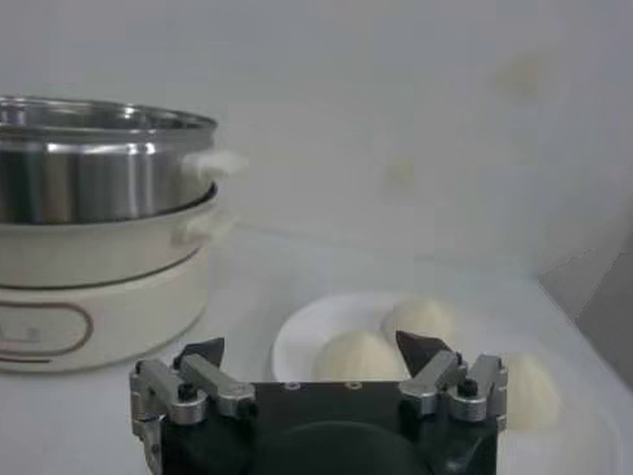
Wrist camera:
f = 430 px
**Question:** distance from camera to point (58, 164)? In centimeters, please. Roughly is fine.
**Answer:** 31 centimeters

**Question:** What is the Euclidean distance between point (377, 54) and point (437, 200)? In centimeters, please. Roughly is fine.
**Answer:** 26 centimeters

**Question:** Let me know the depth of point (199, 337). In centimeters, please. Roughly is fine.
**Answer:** 46 centimeters

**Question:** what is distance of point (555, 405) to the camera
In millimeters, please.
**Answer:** 394 millimeters

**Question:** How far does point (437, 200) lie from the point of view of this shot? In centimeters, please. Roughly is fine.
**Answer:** 74 centimeters

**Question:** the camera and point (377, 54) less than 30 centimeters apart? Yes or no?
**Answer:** No

